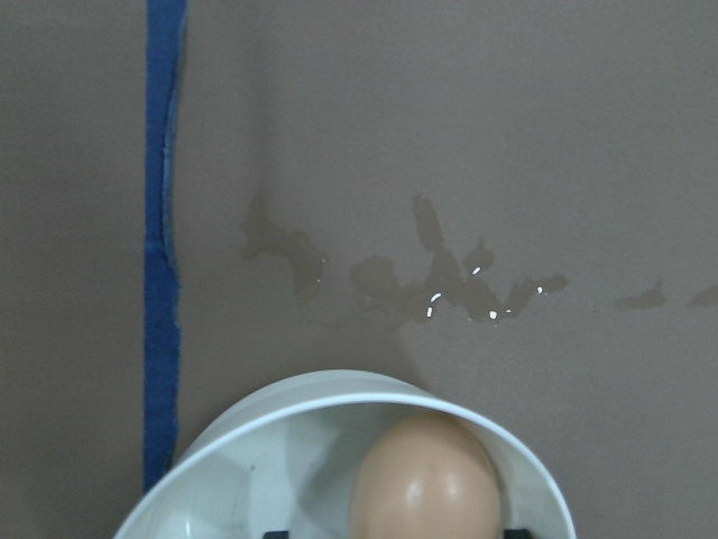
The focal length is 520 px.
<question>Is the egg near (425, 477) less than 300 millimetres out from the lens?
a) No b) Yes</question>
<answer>b)</answer>
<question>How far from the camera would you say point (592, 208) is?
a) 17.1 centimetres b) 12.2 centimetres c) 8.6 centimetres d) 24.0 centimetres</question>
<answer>a)</answer>
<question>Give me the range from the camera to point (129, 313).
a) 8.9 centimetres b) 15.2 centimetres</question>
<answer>b)</answer>
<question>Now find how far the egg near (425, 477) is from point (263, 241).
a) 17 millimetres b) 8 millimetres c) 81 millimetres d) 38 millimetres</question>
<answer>c)</answer>
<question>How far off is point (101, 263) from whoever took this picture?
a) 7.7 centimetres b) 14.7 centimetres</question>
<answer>b)</answer>
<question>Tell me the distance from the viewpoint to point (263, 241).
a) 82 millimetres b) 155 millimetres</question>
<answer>b)</answer>
